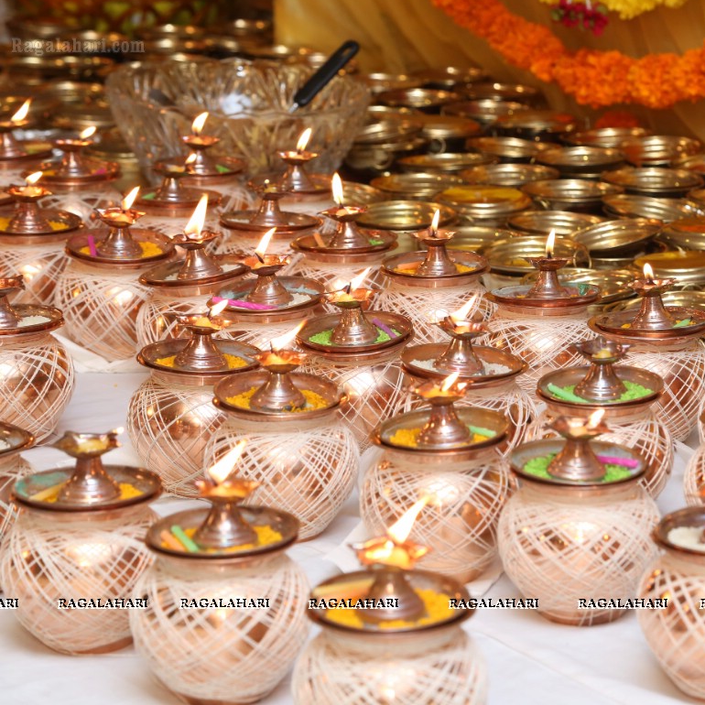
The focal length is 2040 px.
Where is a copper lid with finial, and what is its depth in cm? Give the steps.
Pixel: (87, 479)
Edges: (16, 484), (156, 474)
Apparent size = √((156 − 16)² + (484 − 474)²) = 140 px
True size ≈ 10.0 cm
Depth = focal length × true size ÷ apparent size = 2040 × 10.0 ÷ 140 = 145.7 cm
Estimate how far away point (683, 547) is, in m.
1.358
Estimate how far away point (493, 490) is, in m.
1.545
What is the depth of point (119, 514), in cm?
145.2
